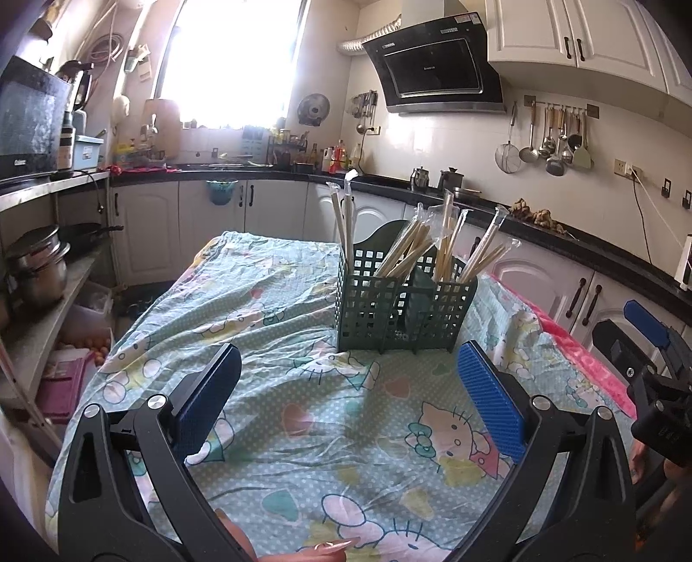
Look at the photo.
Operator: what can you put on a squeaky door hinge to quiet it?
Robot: a little oil or lubricant
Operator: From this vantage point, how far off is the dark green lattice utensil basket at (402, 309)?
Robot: about 343mm
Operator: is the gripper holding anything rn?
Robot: no, jaws are open and empty
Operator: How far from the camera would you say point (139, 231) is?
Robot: about 1126mm
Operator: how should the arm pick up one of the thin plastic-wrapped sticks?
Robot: pinch gently mid-stick, lift straight up
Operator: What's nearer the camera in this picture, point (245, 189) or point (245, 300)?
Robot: point (245, 300)
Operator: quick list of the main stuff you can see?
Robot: green lattice basket, wrapped sticks, printed cloth, range hood, hanging ladles, cabinets, pots, window
